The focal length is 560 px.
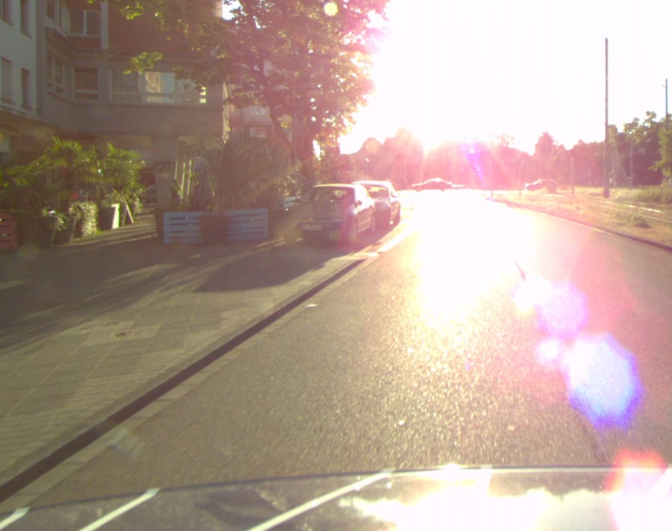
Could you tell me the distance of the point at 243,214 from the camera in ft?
50.6

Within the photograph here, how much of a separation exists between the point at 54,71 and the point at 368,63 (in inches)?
640

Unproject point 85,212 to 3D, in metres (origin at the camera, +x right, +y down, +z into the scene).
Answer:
(-6.43, -1.59, 17.67)

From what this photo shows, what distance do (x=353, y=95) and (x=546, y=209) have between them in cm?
963

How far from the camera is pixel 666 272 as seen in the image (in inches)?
324

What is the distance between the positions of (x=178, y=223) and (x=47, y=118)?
1584cm

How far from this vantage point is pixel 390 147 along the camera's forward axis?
2989 inches

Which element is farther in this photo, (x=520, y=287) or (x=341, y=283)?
(x=341, y=283)

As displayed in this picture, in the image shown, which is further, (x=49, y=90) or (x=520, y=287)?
(x=49, y=90)

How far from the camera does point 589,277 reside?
843 centimetres

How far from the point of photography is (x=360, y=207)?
14.6 m

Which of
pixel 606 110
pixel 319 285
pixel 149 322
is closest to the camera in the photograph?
pixel 149 322

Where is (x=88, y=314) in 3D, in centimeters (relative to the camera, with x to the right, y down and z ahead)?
(-304, 55, 867)

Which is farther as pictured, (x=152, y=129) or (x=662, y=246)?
(x=152, y=129)

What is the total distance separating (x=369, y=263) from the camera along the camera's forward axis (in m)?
11.9

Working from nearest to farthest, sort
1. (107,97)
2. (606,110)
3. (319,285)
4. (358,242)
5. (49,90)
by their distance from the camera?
(319,285) < (358,242) < (49,90) < (107,97) < (606,110)

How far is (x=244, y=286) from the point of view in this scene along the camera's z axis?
32.0ft

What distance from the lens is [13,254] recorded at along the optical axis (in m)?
14.8

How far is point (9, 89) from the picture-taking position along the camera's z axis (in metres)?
24.0

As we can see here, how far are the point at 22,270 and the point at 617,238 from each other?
40.8 feet

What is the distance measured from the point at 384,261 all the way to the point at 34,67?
21123 millimetres

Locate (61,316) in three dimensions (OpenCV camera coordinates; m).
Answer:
(-3.33, 0.58, 8.67)

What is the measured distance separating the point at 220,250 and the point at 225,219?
1037 mm
